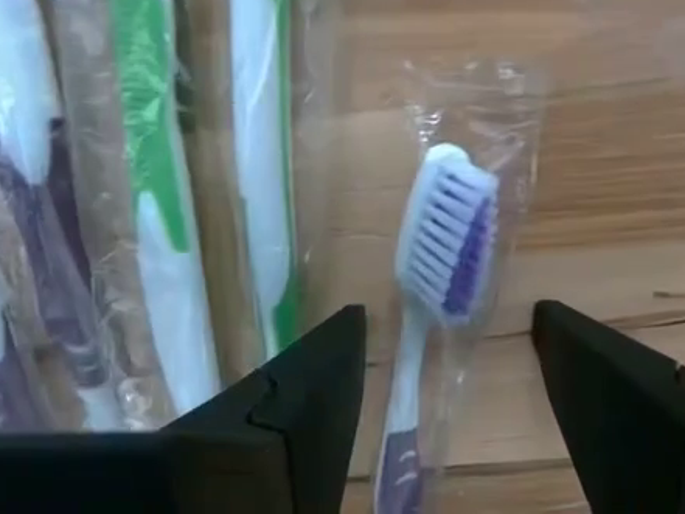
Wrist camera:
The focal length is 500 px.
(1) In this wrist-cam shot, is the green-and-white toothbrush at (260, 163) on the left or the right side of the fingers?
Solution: left
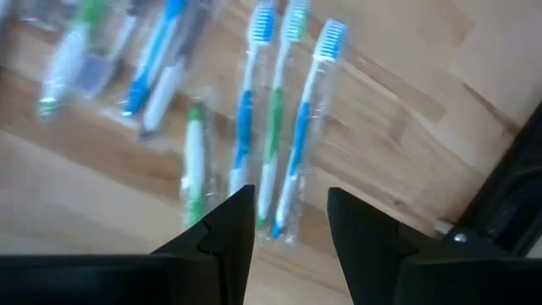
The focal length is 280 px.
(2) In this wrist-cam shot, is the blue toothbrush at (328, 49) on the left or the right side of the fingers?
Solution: right
